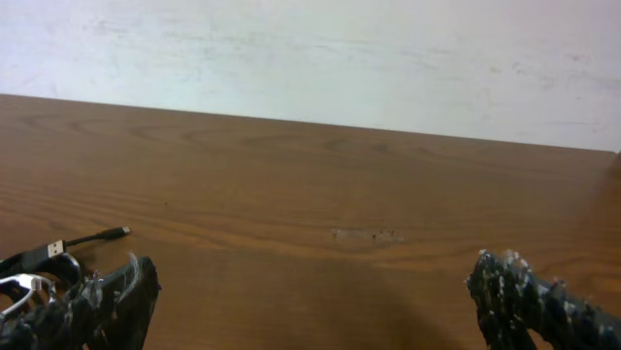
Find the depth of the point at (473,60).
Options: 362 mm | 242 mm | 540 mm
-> 540 mm
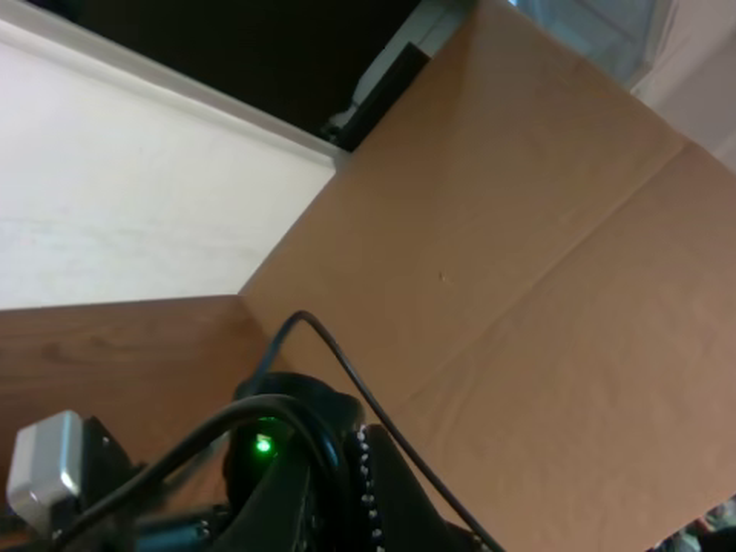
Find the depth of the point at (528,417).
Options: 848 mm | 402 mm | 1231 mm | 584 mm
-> 848 mm
